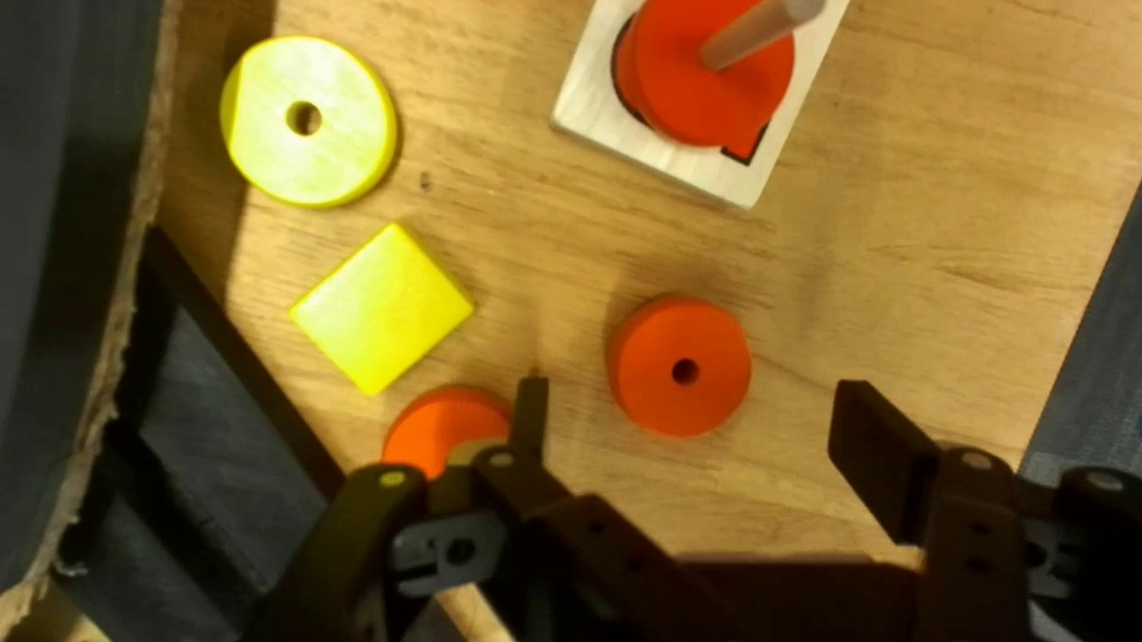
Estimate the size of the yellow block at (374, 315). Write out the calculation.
Actual size ≈ 3.4 cm
Edge pixels: (327, 357), (435, 263)
Size in the image = sqrt((435 - 327)^2 + (357 - 263)^2) = 143 px
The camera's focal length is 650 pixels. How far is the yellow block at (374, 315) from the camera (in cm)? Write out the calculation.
Depth = focal length * actual size / size in the image = 650 * 3.4 / 143 = 15.5 cm
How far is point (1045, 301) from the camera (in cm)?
18.9
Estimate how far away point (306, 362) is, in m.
0.17
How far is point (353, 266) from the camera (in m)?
0.15
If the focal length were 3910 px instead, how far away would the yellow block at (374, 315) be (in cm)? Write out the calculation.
Depth = focal length * actual size / size in the image = 3910 * 3.4 / 143 = 93.0 cm
